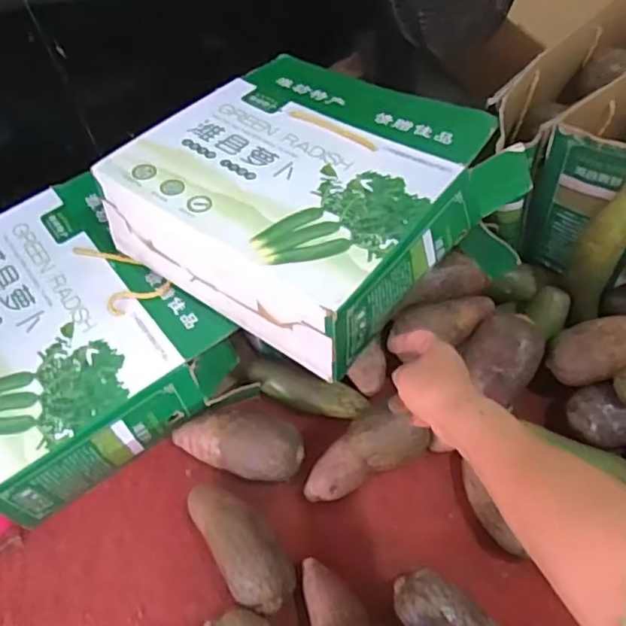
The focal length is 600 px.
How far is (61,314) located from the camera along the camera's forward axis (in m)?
0.76

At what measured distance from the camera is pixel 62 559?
722 mm

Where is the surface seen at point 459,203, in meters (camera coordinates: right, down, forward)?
(0.167, -0.125, 0.682)

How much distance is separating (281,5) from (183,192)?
644mm

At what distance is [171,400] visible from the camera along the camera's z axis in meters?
0.73

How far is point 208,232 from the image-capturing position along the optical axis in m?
0.64

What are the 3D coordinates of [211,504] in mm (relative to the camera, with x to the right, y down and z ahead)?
(-120, 226, 703)

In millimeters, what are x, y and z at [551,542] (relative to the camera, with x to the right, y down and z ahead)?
(137, 132, 342)

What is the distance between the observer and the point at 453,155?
70.5 centimetres

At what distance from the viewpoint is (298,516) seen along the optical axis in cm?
73.2

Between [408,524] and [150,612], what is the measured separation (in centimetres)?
31.7

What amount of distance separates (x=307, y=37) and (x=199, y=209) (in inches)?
26.69

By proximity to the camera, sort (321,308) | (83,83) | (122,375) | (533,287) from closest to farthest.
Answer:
(321,308)
(122,375)
(533,287)
(83,83)

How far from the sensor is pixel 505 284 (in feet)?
2.73

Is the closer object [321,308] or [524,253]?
[321,308]

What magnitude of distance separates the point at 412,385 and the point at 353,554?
1.010 feet

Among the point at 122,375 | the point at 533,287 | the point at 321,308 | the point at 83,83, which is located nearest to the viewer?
the point at 321,308

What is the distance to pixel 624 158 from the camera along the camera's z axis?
67.0cm

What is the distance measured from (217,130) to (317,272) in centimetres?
27.1

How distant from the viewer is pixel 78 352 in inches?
28.51

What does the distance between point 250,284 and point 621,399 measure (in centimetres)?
44.4

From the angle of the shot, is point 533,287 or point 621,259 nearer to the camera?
point 621,259

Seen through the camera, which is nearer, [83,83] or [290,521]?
[290,521]
